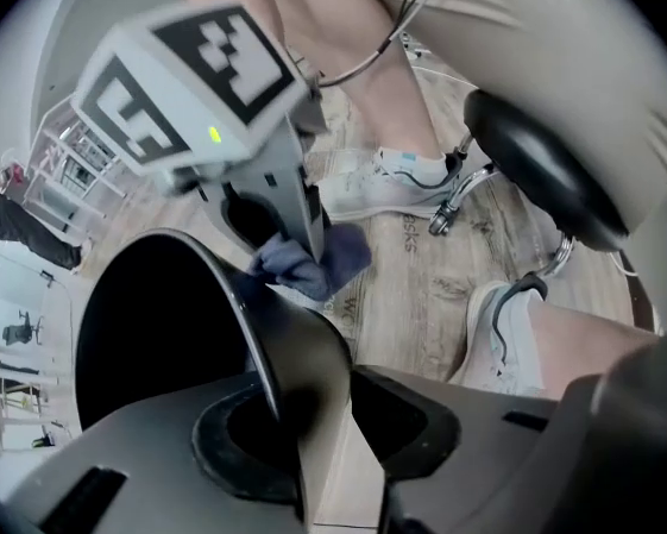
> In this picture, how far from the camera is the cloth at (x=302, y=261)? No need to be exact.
13 centimetres or so.
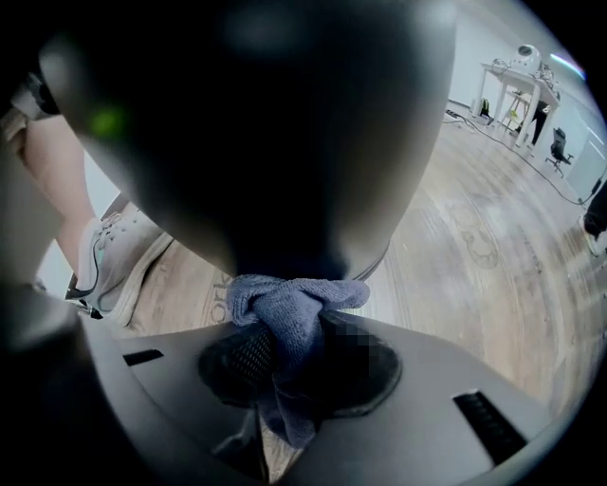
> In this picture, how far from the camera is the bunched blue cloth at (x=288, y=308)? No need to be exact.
7 centimetres or so.
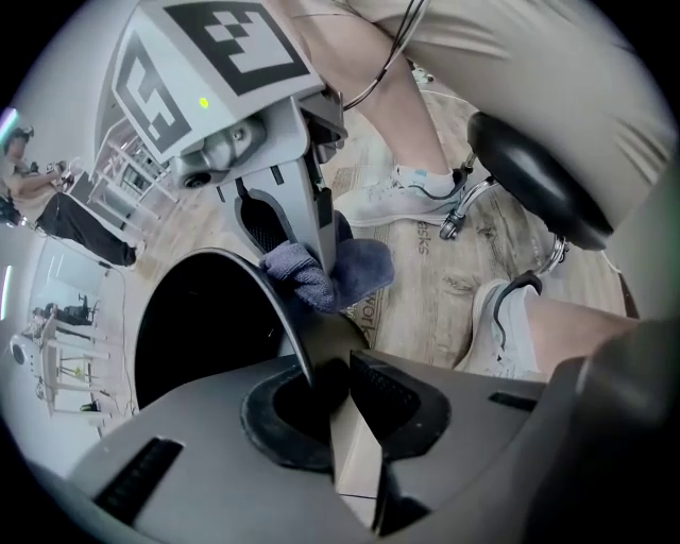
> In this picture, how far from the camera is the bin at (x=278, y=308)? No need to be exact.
8 centimetres or so.
